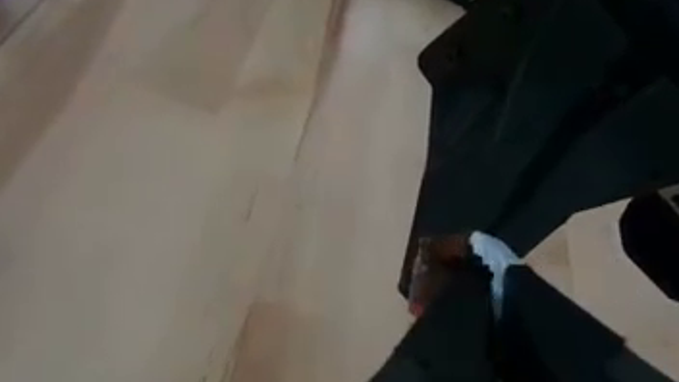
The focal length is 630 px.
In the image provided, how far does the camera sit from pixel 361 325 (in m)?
0.294

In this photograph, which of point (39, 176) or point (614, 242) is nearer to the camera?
point (39, 176)

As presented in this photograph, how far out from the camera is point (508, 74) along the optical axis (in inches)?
5.62

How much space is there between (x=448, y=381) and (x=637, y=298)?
37.3cm

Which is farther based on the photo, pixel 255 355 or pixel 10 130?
pixel 10 130

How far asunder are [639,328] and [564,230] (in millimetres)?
78

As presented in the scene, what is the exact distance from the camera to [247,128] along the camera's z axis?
35.2 cm

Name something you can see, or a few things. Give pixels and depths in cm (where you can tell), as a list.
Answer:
- wooden counter (186, 203): 30.3 cm
- small candy (452, 261)
- clear tray (2, 10)

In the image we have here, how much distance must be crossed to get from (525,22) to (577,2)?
0.013 metres

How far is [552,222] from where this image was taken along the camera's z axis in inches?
5.53

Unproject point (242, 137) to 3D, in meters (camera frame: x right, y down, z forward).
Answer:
(-0.051, -0.028, 0.345)

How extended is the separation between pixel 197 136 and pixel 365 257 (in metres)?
0.107

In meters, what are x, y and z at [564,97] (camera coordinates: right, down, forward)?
(0.053, -0.022, 0.142)

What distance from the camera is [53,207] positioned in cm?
27.5

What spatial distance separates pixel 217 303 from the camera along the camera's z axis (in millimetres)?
273

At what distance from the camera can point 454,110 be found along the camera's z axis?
164mm

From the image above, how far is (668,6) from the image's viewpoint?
14.3 centimetres

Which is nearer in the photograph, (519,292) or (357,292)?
(519,292)
